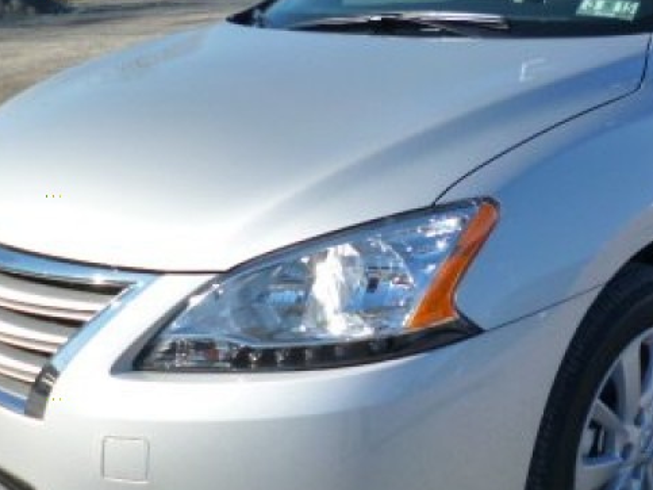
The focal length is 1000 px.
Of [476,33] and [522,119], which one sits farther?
[476,33]

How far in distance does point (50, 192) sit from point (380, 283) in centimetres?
71

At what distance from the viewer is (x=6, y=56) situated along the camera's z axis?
13.7 meters

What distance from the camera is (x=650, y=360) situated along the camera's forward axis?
2.05 metres

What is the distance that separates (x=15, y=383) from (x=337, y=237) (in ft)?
2.17

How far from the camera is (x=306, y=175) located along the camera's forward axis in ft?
5.92

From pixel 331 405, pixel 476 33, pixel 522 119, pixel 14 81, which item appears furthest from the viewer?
pixel 14 81

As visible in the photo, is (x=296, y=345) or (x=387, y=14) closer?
(x=296, y=345)

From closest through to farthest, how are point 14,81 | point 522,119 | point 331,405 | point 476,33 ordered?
point 331,405
point 522,119
point 476,33
point 14,81

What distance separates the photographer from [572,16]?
2418mm

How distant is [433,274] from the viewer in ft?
5.45

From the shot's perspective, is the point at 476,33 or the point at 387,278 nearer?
the point at 387,278

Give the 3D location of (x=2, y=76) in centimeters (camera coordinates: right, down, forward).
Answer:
(-353, -186, 1161)

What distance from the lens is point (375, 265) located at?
1.68 metres

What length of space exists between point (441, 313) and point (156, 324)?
0.47 m

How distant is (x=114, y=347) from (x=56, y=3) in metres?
22.2

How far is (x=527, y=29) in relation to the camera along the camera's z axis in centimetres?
239

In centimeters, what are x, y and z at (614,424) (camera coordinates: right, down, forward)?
(59, 37, 198)

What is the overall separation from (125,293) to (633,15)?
1352 millimetres

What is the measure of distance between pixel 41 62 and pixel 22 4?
31.6 ft

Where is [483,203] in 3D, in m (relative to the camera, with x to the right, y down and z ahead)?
(0.27, -0.07, 1.71)

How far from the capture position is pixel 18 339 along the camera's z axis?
6.22 ft

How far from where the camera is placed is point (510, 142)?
1824 mm
